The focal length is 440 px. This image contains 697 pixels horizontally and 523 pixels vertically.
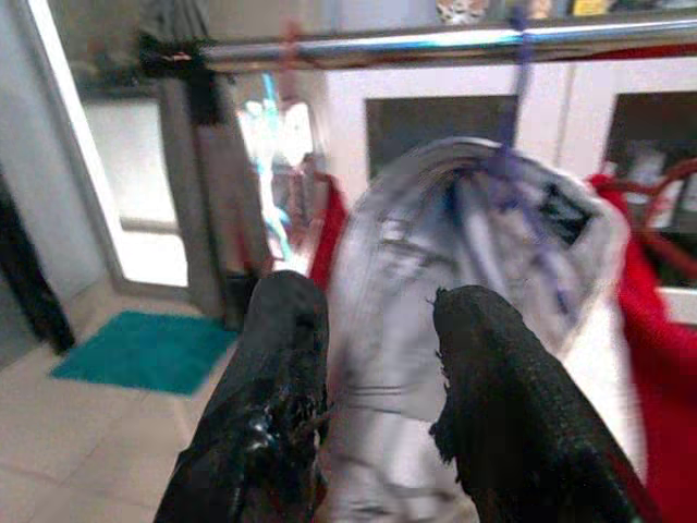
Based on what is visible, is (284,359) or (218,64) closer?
(284,359)

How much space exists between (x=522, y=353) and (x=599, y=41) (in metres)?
0.21

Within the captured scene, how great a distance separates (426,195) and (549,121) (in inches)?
20.34

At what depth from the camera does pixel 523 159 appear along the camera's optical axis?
28.1 centimetres

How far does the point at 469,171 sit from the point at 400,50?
94mm

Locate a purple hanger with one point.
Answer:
(502, 168)

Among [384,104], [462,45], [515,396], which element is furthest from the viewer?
[384,104]

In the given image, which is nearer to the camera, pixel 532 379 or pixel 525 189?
pixel 532 379

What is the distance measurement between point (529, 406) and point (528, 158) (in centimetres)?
24.9

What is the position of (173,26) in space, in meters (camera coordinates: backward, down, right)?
(-1.254, -0.661, -0.503)

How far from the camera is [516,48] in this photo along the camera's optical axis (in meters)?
0.23

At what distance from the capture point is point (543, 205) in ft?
0.92

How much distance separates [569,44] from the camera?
22.2 centimetres

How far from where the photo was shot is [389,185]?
0.29 meters

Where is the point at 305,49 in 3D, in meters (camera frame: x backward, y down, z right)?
(-0.260, -0.123, -0.026)

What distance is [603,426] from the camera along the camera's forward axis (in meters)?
0.06

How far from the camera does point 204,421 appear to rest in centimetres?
6.5

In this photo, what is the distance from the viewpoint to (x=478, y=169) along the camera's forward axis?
296 millimetres
